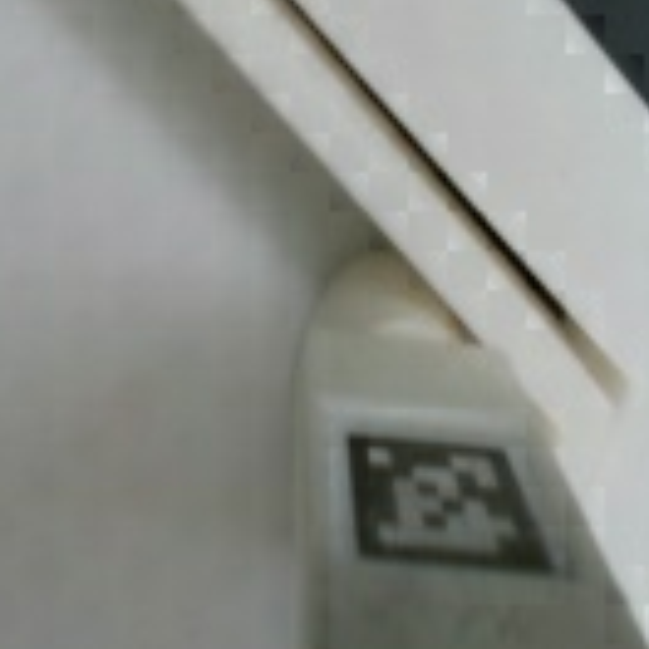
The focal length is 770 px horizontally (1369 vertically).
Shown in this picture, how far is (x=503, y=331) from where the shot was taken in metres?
0.118

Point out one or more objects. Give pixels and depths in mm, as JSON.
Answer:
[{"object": "leg", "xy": [484, 597], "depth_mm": 72}]

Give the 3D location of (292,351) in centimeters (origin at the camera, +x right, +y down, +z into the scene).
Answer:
(-0.6, 0.3, 14.4)

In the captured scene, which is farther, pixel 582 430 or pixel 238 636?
pixel 238 636

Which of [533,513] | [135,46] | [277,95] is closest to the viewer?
[533,513]

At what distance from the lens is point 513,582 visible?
74 millimetres

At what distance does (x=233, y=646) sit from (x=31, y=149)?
63 mm

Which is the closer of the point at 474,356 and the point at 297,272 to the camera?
the point at 474,356

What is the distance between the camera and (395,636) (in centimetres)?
6.7

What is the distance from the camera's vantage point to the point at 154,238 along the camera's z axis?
0.461 ft

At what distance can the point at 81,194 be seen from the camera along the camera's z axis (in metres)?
0.139

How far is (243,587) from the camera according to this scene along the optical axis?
0.151 meters

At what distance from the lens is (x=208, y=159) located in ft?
0.455

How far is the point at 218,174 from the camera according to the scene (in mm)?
139

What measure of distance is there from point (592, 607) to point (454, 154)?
2.03 inches

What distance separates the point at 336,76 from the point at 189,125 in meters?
0.036

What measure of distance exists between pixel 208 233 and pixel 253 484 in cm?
2.8

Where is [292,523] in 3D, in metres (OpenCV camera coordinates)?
(-0.006, 0.022, 0.149)
